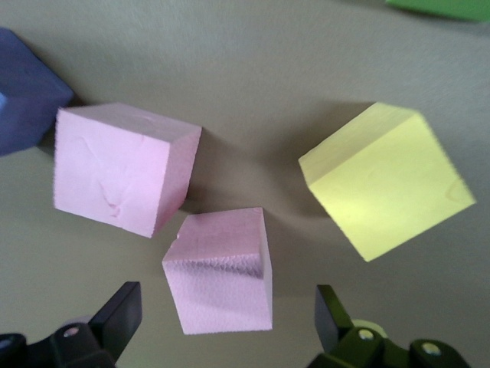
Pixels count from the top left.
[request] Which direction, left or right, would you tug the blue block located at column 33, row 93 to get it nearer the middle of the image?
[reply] Right
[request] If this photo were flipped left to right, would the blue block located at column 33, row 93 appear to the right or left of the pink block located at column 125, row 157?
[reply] Right
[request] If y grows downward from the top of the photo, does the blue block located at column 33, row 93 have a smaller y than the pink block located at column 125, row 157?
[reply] Yes
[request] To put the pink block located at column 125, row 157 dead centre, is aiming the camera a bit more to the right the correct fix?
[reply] No
